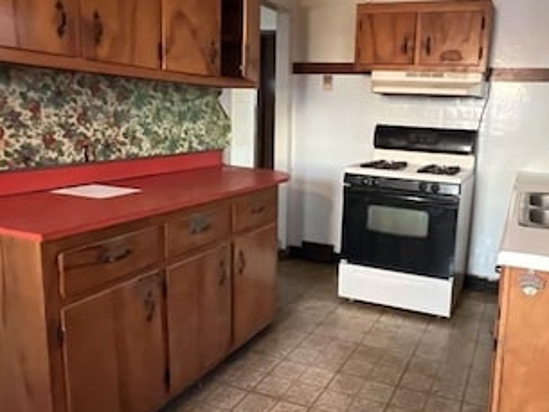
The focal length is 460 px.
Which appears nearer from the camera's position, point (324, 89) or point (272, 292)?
point (272, 292)

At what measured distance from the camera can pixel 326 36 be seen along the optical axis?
146 inches

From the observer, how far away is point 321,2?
368 cm

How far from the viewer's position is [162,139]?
2695 millimetres

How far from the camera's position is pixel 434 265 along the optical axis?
279 centimetres

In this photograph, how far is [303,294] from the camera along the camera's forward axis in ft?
11.0

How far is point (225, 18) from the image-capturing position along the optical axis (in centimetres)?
266

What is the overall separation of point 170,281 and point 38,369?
51 centimetres

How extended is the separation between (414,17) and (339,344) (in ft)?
7.17

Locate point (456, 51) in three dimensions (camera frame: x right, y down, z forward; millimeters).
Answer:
(1226, -1036, 2838)

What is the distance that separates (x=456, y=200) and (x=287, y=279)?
1.53 meters

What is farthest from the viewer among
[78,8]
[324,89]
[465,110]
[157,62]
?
[324,89]

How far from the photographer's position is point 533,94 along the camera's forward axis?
2.96 m

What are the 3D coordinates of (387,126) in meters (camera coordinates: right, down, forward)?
(0.92, -0.63, 3.48)

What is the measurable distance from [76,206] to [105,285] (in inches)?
13.1

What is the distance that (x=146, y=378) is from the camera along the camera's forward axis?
1.87 metres

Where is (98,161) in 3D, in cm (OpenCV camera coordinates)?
(-79, -22, 235)

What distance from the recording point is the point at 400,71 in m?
3.03

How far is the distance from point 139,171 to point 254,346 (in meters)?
1.13

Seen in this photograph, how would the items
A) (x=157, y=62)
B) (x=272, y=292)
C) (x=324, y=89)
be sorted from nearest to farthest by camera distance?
1. (x=157, y=62)
2. (x=272, y=292)
3. (x=324, y=89)

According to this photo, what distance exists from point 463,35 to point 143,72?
200 centimetres

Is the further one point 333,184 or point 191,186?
point 333,184

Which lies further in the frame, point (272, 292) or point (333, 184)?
point (333, 184)
